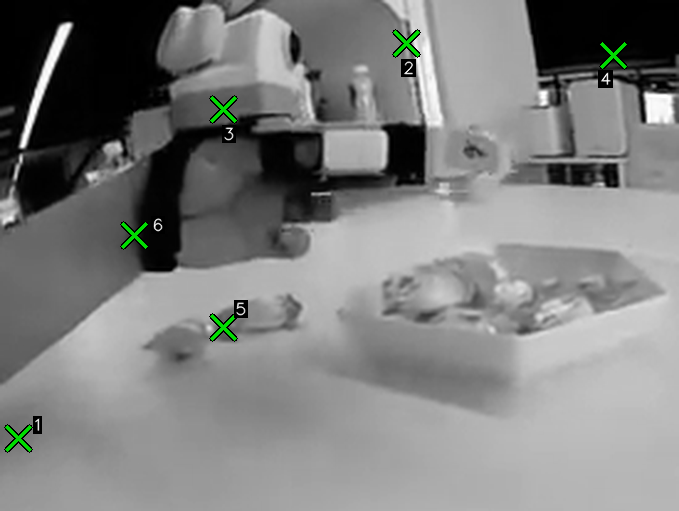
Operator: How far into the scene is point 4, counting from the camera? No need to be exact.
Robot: About 511 centimeters.
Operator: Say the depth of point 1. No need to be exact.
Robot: Roughly 27 centimeters.
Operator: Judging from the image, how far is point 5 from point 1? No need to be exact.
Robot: roughly 18 centimeters
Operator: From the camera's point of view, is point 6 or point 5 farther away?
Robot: I'd go with point 5.
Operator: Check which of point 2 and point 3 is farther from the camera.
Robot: The more distant is point 2.
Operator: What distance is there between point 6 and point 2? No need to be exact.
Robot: About 106 centimeters apart.
